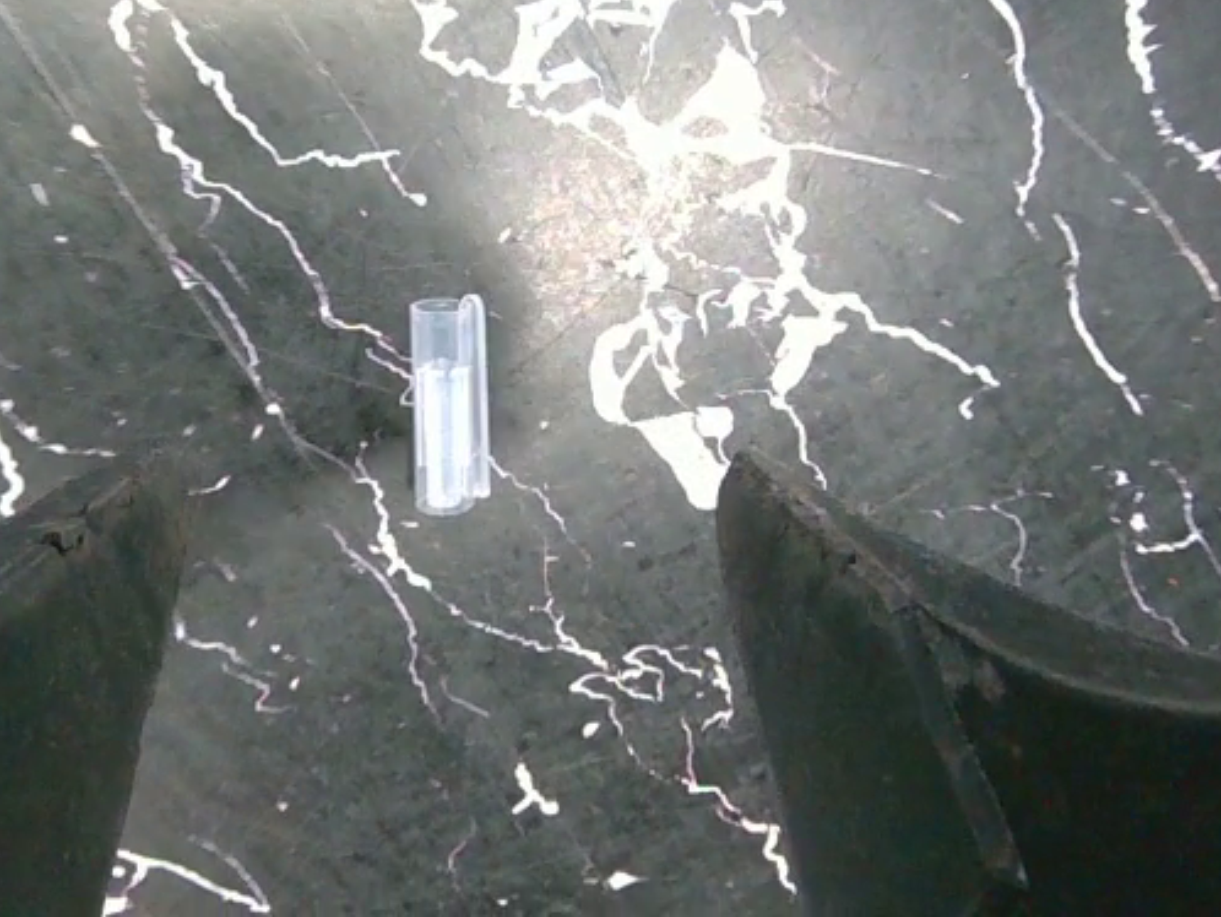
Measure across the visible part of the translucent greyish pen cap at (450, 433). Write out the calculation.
Real span ~ 4.2 cm
Opposite edges: (446, 301), (453, 514)
Span in the image = sqrt((453 - 446)**2 + (514 - 301)**2) = 213 px
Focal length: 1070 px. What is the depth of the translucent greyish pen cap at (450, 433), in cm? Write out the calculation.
Depth = focal length * real span / span in the image = 1070 * 4.2 / 213 = 21.1 cm
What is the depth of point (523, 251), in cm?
20.1
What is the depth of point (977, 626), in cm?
8.3
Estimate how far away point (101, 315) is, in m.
0.190
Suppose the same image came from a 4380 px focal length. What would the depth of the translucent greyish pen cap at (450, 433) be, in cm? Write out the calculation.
Depth = focal length * real span / span in the image = 4380 * 4.2 / 213 = 86.4 cm
